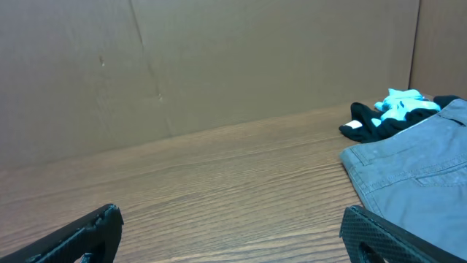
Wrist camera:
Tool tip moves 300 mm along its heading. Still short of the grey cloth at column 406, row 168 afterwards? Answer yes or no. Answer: No.
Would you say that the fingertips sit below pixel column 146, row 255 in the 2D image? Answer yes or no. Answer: No.
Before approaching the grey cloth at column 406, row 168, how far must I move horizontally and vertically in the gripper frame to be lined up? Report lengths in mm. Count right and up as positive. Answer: [+240, -111]
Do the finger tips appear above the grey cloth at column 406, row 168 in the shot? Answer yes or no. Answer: No.
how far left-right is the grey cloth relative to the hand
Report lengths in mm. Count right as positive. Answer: +240
